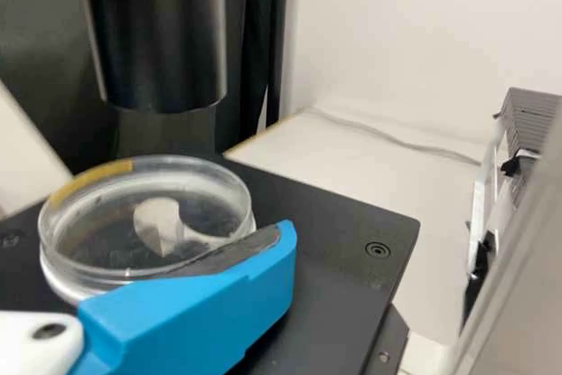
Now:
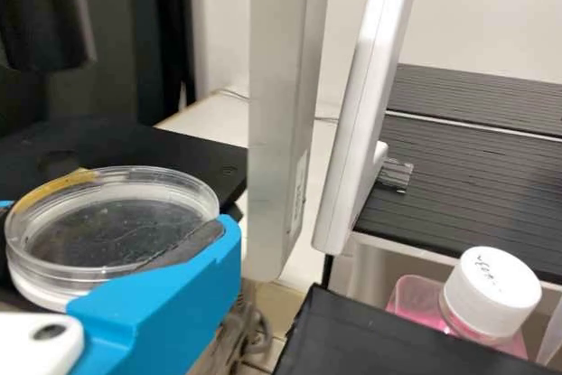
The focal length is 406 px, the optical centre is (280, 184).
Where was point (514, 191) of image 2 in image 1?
out of view
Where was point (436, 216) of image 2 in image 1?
out of view
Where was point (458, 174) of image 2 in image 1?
out of view
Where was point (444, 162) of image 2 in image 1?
out of view
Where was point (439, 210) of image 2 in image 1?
out of view
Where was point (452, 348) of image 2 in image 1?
out of view
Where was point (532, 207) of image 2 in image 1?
out of view
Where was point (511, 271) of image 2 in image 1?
out of view
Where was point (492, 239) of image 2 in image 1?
out of view
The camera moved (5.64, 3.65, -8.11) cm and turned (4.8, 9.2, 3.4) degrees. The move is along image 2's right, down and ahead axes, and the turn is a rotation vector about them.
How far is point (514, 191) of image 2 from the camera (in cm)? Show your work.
In image 1: out of view, so can't triangulate
Depth ~ 37.2 cm
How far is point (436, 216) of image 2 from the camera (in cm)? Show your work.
In image 1: out of view, so can't triangulate
Depth ~ 32.7 cm
